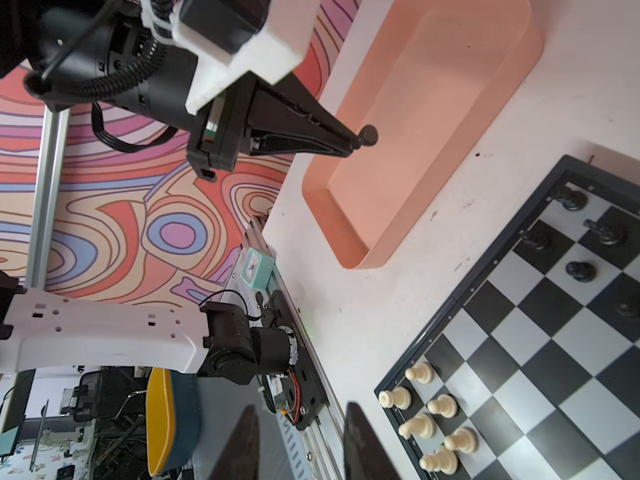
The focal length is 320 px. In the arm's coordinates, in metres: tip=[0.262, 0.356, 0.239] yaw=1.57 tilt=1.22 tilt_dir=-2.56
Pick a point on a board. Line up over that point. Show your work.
Board: pixel (623, 437)
Where the gripper would land: (569, 404)
Error right in the image ≈ 0.020 m
Error up in the image ≈ -0.015 m
Image right, in the arm's axes = (cos(yaw), sin(yaw)) = (cos(1.57), sin(1.57)) = (0.001, 1.000)
Image up, in the arm's axes = (-sin(yaw), cos(yaw)) = (-1.000, 0.001)
Move = error right × image right + error up × image up = 0.020 × (0.001, 1.000) + (-0.015) × (-1.000, 0.001) = (0.015, 0.020) m
Goal = tip + move = (0.262, 0.356) + (0.015, 0.020) = (0.277, 0.376) m
Length of the move = √(0.015² + 0.020²) = 0.025 m
Lined up before the move (within 0.02 m)? 0.025 ≥ 0.02, so no
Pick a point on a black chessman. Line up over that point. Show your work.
Black chessman: pixel (571, 198)
Where the gripper would land: (569, 404)
Error right in the image ≈ 0.039 m
Error up in the image ≈ 0.115 m
Image right, in the arm's axes = (cos(yaw), sin(yaw)) = (cos(1.57), sin(1.57)) = (0.001, 1.000)
Image up, in the arm's axes = (-sin(yaw), cos(yaw)) = (-1.000, 0.001)
Move = error right × image right + error up × image up = 0.039 × (0.001, 1.000) + 0.115 × (-1.000, 0.001) = (-0.115, 0.039) m
Goal = tip + move = (0.262, 0.356) + (-0.115, 0.039) = (0.147, 0.395) m
Length of the move = √((-0.115)² + 0.039²) = 0.121 m
Lined up before the move (within 0.02 m)? 0.121 ≥ 0.02, so no
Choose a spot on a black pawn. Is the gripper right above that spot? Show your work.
Black pawn: pixel (581, 271)
Where the gripper would land: (569, 404)
Error right in the image ≈ 0.030 m
Error up in the image ≈ 0.071 m
Image right, in the arm's axes = (cos(yaw), sin(yaw)) = (cos(1.57), sin(1.57)) = (0.001, 1.000)
Image up, in the arm's axes = (-sin(yaw), cos(yaw)) = (-1.000, 0.001)
Move = error right × image right + error up × image up = 0.030 × (0.001, 1.000) + 0.071 × (-1.000, 0.001) = (-0.071, 0.030) m
Goal = tip + move = (0.262, 0.356) + (-0.071, 0.030) = (0.191, 0.386) m
Length of the move = √((-0.071)² + 0.030²) = 0.077 m
Lined up (within 0.02 m)? 0.077 ≥ 0.02, so no
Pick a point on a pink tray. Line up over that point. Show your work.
Pink tray: pixel (453, 54)
Where the gripper would land: (569, 404)
Error right in the image ≈ -0.011 m
Error up in the image ≈ 0.310 m
Image right, in the arm's axes = (cos(yaw), sin(yaw)) = (cos(1.57), sin(1.57)) = (0.001, 1.000)
Image up, in the arm's axes = (-sin(yaw), cos(yaw)) = (-1.000, 0.001)
Move = error right × image right + error up × image up = -0.011 × (0.001, 1.000) + 0.310 × (-1.000, 0.001) = (-0.310, -0.011) m
Goal = tip + move = (0.262, 0.356) + (-0.310, -0.011) = (-0.048, 0.345) m
Length of the move = √((-0.310)² + (-0.011)²) = 0.310 m
Lined up before the move (within 0.02 m)? 0.310 ≥ 0.02, so no
